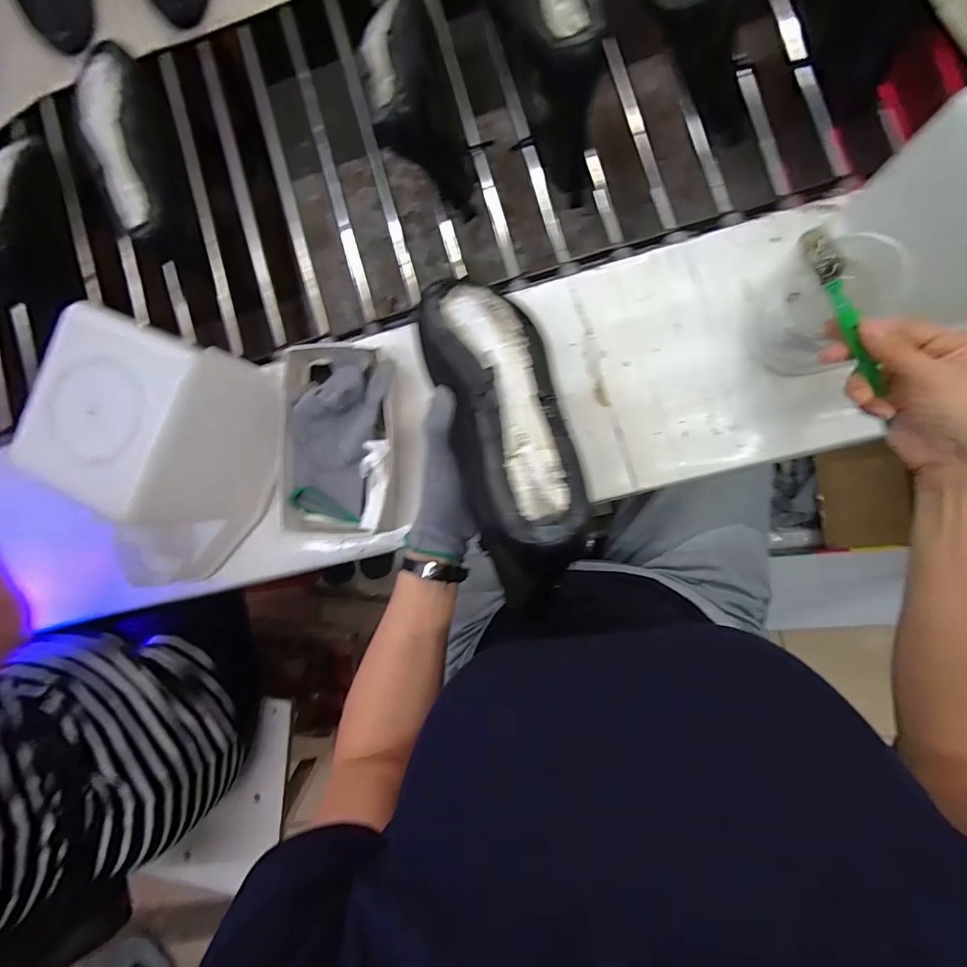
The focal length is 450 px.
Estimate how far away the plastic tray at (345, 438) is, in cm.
46.2
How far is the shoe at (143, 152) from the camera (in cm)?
55.1
